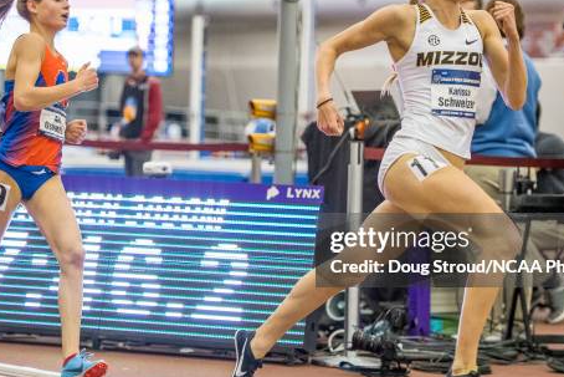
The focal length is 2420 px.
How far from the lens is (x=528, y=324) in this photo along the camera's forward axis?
630 inches

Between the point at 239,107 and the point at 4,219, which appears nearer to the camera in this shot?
the point at 4,219

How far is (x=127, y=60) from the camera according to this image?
2869 centimetres

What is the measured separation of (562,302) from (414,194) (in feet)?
32.8

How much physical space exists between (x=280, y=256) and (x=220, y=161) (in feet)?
59.8

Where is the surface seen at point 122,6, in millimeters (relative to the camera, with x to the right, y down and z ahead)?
(-1891, -2149, 28597)

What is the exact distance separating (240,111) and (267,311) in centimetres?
3890

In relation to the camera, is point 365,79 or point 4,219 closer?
point 4,219

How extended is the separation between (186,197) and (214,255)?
46 cm

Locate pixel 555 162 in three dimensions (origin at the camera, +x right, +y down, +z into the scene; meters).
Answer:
(1.82, -0.17, 16.10)

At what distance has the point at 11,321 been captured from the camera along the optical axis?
15.0 m

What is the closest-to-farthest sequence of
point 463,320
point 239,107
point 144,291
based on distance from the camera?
point 463,320
point 144,291
point 239,107

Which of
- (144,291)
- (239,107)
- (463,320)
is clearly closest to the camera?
(463,320)

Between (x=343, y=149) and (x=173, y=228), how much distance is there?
4.93 feet

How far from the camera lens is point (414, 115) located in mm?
10326

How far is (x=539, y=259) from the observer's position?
54.4ft

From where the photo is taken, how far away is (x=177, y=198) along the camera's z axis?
1500 cm

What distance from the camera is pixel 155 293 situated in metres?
14.8

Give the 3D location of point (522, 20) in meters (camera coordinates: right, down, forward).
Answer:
(1.50, -1.05, 15.13)

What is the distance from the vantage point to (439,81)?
33.5ft

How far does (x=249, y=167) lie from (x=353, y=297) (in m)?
15.2

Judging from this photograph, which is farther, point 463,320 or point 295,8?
point 295,8

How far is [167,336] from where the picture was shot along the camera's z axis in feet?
47.9
